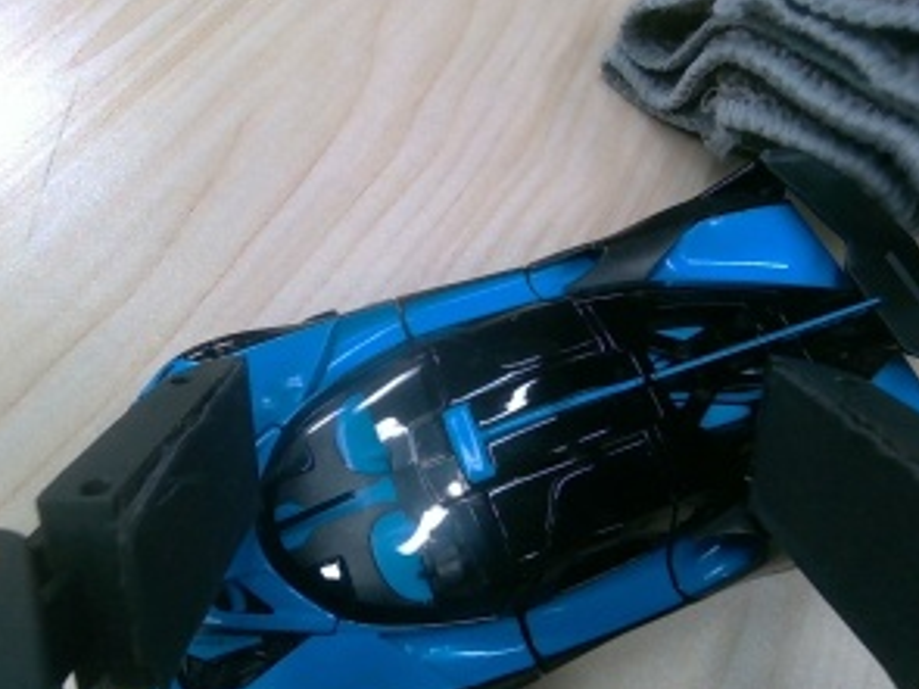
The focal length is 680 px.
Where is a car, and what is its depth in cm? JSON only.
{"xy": [506, 416], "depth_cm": 9.8}
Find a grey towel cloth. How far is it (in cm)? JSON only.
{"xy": [914, 79], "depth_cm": 12.6}
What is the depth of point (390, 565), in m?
0.097
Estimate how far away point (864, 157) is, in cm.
13.5
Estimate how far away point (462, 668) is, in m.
0.093
